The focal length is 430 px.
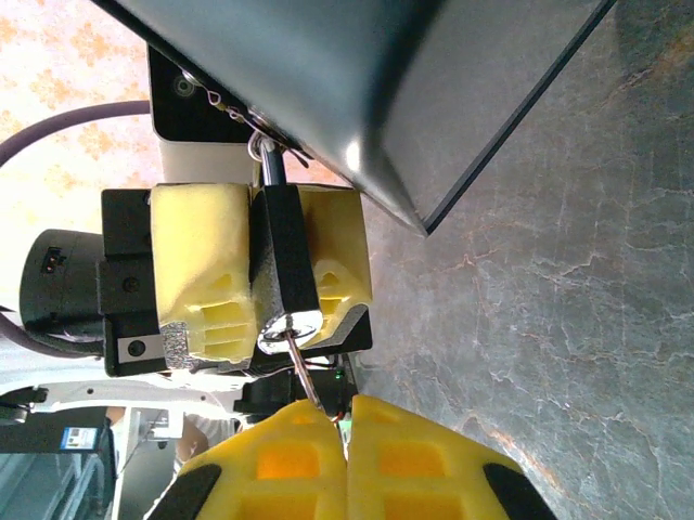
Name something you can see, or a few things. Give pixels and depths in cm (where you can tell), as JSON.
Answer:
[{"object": "key", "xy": [306, 377]}, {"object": "padlock", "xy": [284, 255], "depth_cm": 8.3}]

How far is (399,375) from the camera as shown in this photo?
1.219 ft

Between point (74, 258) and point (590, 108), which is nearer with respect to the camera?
point (590, 108)

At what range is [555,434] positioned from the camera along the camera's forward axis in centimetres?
17.8

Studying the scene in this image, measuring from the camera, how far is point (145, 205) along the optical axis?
0.497 ft

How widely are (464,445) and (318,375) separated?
49.3 centimetres

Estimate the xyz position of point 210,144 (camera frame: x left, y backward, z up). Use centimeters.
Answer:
(5.5, -16.4, 4.4)

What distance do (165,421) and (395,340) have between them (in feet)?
2.728

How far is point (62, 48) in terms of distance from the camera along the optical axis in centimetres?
61.8

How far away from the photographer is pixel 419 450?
0.072 m

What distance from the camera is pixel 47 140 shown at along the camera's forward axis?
0.662m

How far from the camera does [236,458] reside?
65mm

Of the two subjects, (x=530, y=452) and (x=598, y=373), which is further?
(x=530, y=452)

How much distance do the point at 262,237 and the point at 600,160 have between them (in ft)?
0.475

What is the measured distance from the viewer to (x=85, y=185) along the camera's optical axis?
2.287 ft

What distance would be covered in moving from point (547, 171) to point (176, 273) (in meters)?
0.172

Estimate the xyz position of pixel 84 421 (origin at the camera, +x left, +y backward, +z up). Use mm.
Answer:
(637, -1000, -395)

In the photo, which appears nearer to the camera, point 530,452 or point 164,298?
point 164,298
